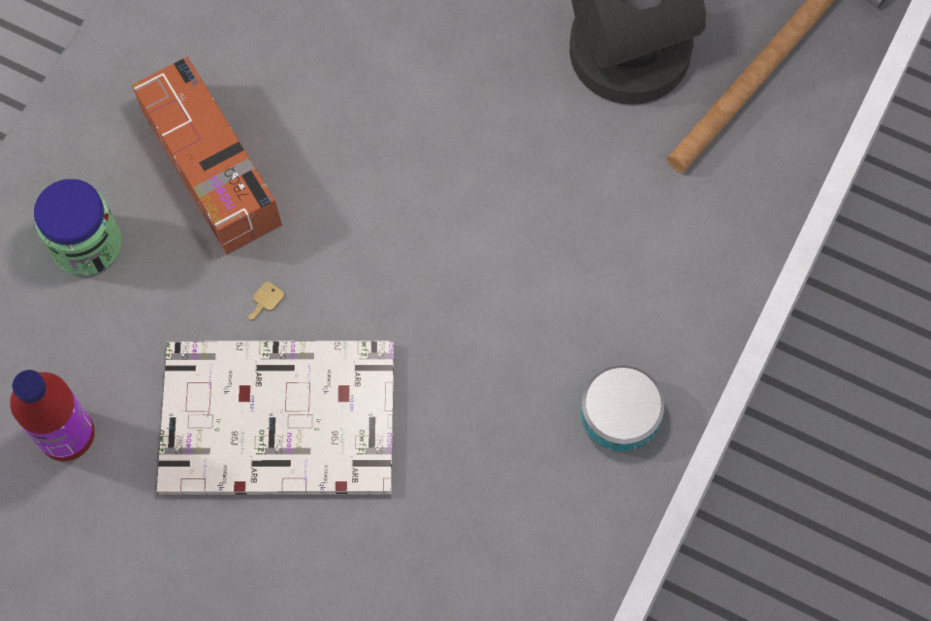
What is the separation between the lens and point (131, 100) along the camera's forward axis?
1921 mm

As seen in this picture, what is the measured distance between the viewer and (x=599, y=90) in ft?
6.237

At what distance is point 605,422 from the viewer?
1.741 meters

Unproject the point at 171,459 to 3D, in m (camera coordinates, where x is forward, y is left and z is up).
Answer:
(1.755, 0.304, -0.154)

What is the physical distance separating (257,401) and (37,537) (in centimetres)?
26.3

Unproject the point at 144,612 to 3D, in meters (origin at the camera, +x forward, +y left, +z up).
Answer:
(1.710, 0.323, -0.304)

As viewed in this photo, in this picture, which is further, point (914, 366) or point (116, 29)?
point (914, 366)

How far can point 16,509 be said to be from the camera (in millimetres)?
1750

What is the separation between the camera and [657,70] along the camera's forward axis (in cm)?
188.8

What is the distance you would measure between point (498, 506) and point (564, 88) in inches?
19.34

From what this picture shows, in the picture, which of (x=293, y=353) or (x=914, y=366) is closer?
(x=293, y=353)

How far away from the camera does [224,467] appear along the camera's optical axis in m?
1.751

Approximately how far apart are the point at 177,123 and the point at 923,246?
1.334 metres

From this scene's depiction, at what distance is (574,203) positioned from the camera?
186.9cm

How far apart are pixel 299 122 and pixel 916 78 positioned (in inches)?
50.58

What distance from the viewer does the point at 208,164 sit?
5.960ft

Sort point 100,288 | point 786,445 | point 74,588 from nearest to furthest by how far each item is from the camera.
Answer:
point 74,588
point 100,288
point 786,445
